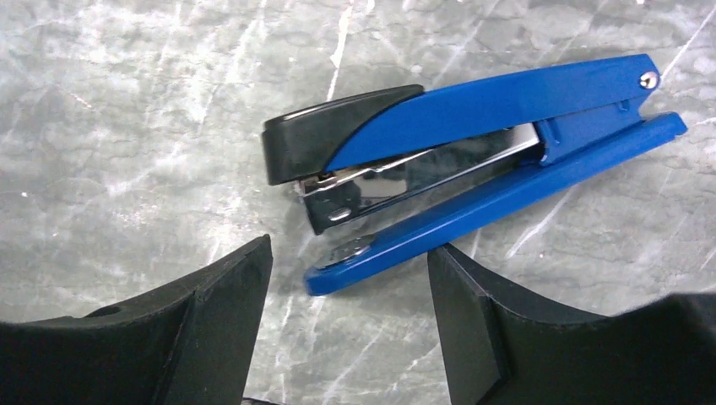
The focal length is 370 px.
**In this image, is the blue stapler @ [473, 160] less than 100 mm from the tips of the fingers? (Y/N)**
Y.

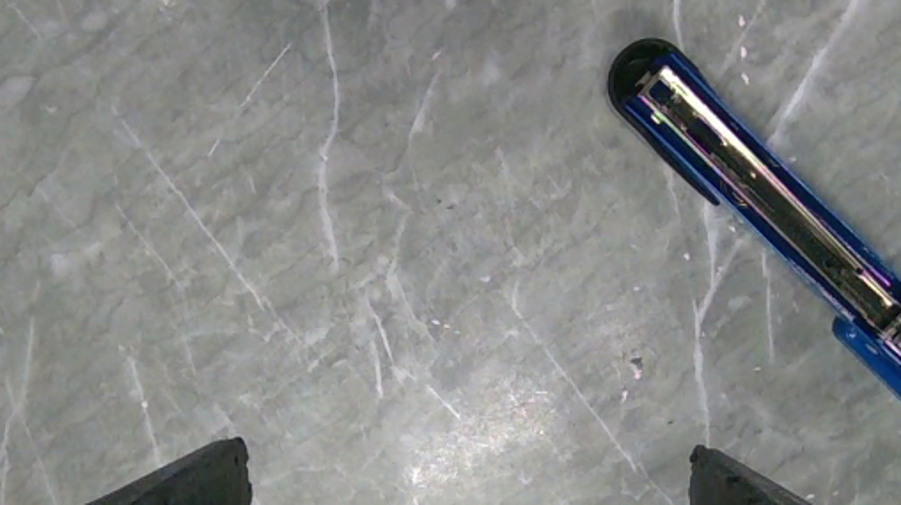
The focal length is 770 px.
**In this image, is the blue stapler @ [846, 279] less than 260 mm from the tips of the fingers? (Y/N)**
Y.

